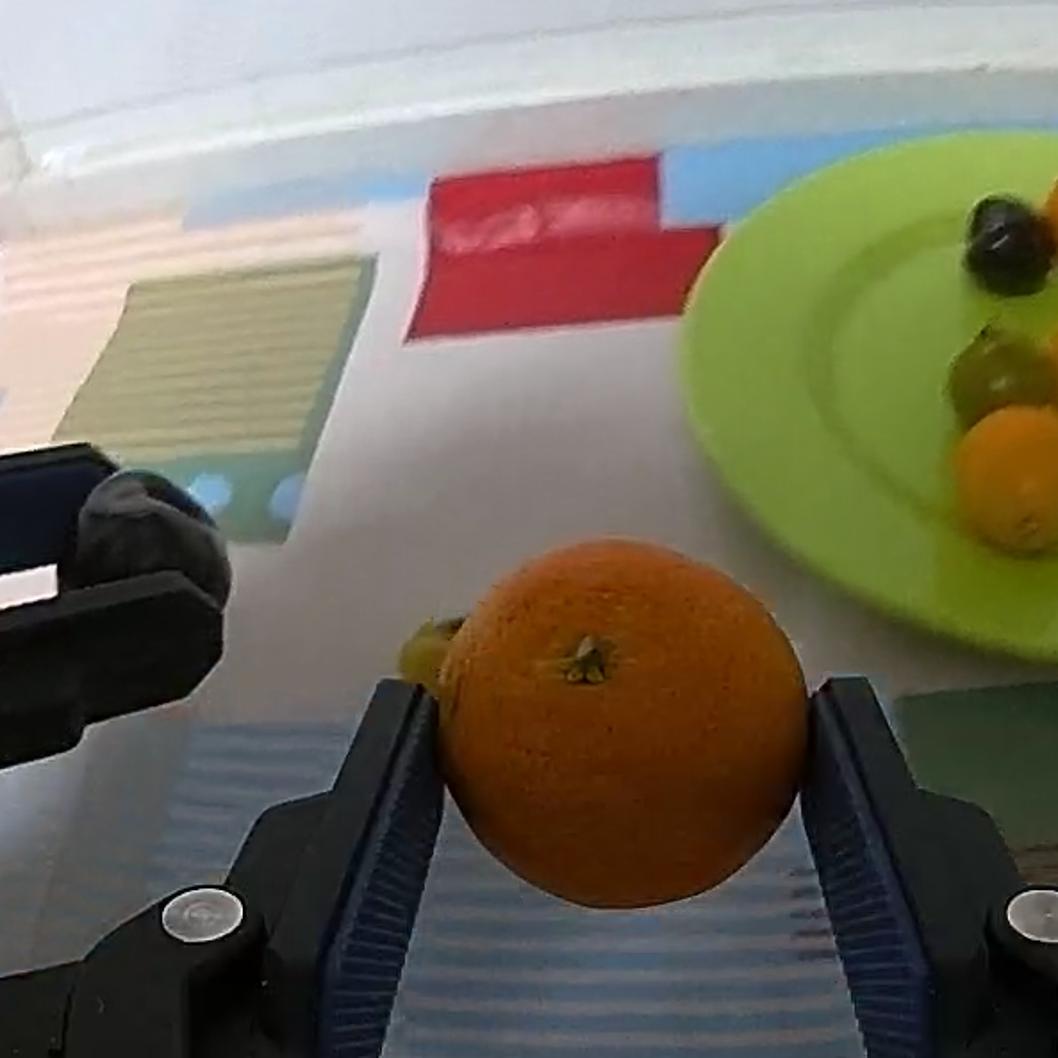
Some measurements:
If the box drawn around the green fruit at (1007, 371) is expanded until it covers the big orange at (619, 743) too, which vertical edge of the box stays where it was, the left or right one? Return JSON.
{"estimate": "right"}
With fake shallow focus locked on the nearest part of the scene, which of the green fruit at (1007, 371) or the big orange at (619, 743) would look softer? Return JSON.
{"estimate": "the green fruit"}
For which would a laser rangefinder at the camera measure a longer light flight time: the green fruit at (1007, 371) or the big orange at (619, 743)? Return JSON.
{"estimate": "the green fruit"}
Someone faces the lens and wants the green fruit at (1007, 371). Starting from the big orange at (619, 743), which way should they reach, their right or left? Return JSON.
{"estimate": "left"}
